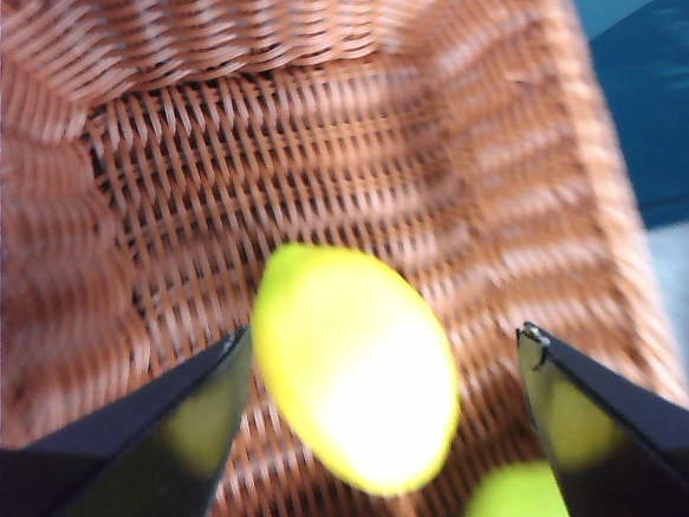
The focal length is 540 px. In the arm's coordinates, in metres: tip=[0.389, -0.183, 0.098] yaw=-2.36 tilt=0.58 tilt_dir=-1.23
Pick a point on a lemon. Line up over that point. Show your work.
Lemon: pixel (356, 366)
Going straight down, the gripper lands at: (364, 338)
Offset right in the image ≈ -0.002 m
Offset up in the image ≈ -0.008 m
Image right, in the arm's axes = (cos(yaw), sin(yaw)) = (cos(-2.36), sin(-2.36)) = (-0.710, -0.704)
Image up, in the arm's axes = (-sin(yaw), cos(yaw)) = (0.704, -0.710)
Move = offset right × image right + offset up × image up = -0.002 × (-0.710, -0.704) + (-0.008) × (0.704, -0.710) = (-0.004, 0.007) m
Target = tip + move = (0.389, -0.183) + (-0.004, 0.007) = (0.385, -0.176) m
Distance to move = √((-0.004)² + 0.007²) = 0.008 m
Already lined up (within 0.02 m)? 0.008 < 0.02, so yes
